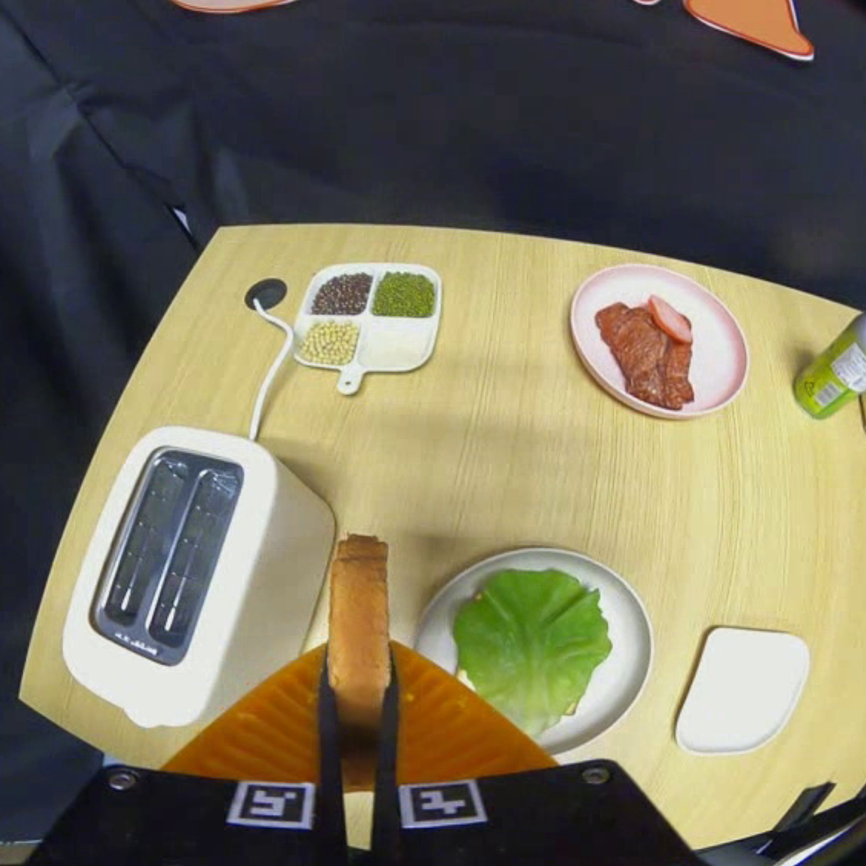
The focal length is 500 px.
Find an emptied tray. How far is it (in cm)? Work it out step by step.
Pixel: (390, 337)
Opposite edges: (294, 328), (438, 328)
Apparent size = 438 − 294 = 144 px
True size ≈ 15.9 cm
Depth = focal length × true size / apparent size = 500 × 15.9 / 144 = 55.2 cm
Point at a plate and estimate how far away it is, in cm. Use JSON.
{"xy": [624, 283], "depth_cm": 48.7}
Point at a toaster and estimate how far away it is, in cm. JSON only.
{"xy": [200, 578], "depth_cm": 28.2}
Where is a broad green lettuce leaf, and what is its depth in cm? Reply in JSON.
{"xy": [535, 644], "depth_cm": 34.4}
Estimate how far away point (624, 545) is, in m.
0.385
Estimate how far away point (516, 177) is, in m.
0.562
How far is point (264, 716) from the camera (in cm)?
9.7
